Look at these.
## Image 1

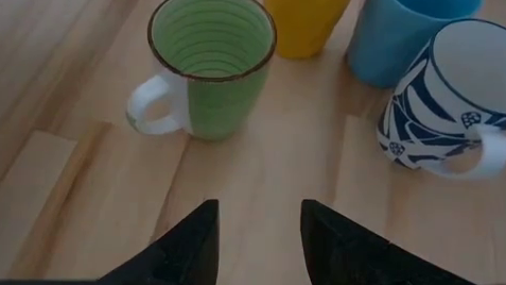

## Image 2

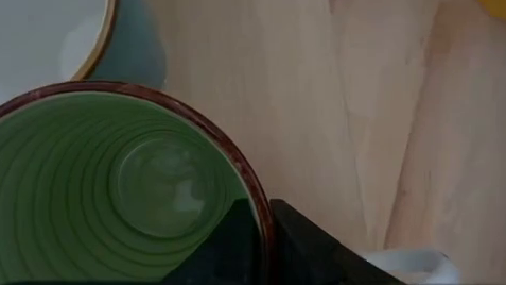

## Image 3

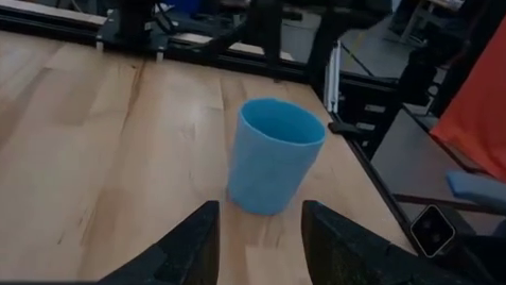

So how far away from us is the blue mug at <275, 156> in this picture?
12.3 in.
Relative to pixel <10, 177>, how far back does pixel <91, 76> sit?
8.4 in.
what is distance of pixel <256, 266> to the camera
12.0 in.
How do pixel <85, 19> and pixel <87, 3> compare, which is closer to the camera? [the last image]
Pixel <85, 19>.
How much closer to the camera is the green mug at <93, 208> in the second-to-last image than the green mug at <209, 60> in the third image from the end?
5.3 in.
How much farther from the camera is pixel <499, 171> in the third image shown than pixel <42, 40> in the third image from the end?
87.7 in.
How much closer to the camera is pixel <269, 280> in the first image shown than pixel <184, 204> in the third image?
3.3 in.
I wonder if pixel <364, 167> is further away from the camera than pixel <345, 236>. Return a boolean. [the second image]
True
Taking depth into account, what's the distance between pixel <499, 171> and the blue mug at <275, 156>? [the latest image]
113.0 in.
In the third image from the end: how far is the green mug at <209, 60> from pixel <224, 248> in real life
6.1 in.
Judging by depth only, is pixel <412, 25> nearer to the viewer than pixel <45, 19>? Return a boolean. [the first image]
True
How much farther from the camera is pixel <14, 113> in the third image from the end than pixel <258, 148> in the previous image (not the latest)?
2.6 in.
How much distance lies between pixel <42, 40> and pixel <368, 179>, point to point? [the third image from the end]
13.8 in.
